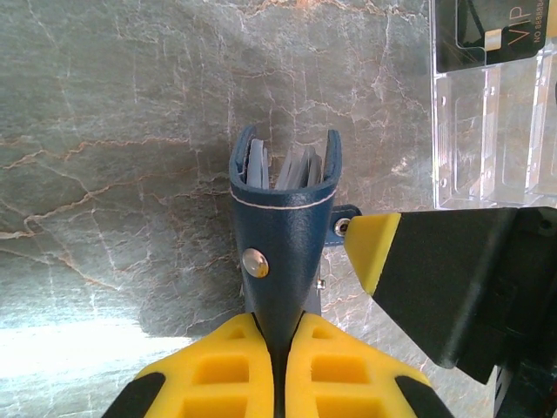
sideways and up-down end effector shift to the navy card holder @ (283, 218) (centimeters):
right: 0.1 and up: 4.3
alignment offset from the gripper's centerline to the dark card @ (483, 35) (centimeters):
right: 12.3 and up: 7.8
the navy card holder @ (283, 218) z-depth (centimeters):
6.4
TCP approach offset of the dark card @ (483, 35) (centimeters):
16.4
